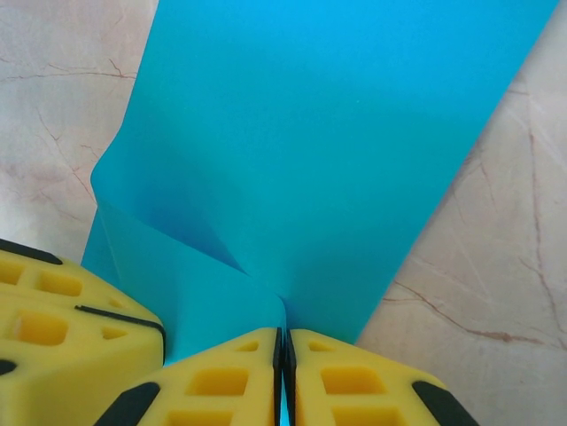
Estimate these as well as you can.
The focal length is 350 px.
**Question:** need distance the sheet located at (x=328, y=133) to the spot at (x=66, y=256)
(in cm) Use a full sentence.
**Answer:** The vector from the sheet located at (x=328, y=133) to the spot at (x=66, y=256) has a length of 11.0 cm.

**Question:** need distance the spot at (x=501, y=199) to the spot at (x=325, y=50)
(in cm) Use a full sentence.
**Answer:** The vector from the spot at (x=501, y=199) to the spot at (x=325, y=50) has a length of 5.1 cm.

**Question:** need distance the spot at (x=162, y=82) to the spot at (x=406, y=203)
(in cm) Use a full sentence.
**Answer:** The vector from the spot at (x=162, y=82) to the spot at (x=406, y=203) has a length of 7.8 cm.

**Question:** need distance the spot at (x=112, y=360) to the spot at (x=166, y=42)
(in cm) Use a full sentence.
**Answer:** The vector from the spot at (x=112, y=360) to the spot at (x=166, y=42) has a length of 8.6 cm.

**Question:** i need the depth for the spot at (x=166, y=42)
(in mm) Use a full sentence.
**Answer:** The range from the camera to the spot at (x=166, y=42) is 101 mm.

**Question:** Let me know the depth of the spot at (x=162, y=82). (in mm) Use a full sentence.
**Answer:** Looking through the camera, the spot at (x=162, y=82) is about 103 mm away.

